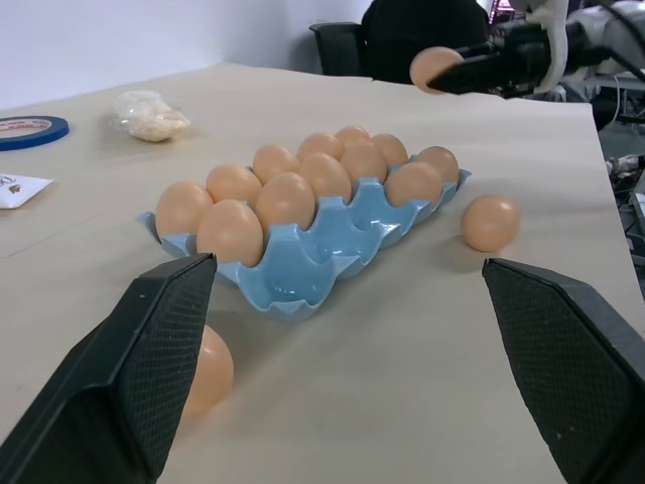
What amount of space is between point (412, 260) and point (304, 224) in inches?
3.16

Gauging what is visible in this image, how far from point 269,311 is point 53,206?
254 mm

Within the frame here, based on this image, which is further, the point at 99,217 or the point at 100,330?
the point at 99,217

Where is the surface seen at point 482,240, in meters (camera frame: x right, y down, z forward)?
(0.114, -0.002, 0.279)

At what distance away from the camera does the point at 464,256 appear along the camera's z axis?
28.3 centimetres

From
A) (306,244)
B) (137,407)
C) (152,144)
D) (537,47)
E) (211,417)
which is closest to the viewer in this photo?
(137,407)

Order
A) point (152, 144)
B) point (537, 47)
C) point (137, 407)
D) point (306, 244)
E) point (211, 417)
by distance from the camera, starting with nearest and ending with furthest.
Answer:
1. point (137, 407)
2. point (211, 417)
3. point (306, 244)
4. point (537, 47)
5. point (152, 144)

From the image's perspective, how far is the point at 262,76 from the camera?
0.86 metres

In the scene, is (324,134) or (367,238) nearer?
(367,238)

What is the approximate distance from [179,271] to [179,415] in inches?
1.14

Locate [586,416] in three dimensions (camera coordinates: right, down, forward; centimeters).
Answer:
(4.4, 2.9, 6.5)

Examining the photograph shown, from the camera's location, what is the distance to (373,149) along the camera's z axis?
32.2cm

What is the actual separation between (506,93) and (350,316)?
0.814ft

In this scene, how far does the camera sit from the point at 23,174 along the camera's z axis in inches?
15.58

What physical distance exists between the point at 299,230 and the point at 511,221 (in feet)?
0.48

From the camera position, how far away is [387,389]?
0.19m

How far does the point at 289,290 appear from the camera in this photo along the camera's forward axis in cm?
22.7

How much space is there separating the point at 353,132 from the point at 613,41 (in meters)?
0.22

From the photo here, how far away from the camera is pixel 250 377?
191 millimetres

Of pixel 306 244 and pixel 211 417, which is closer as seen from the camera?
pixel 211 417

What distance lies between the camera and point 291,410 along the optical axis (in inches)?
6.91

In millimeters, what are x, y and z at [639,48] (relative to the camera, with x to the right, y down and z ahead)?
(256, -155, 314)

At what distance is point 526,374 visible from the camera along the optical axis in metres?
0.08
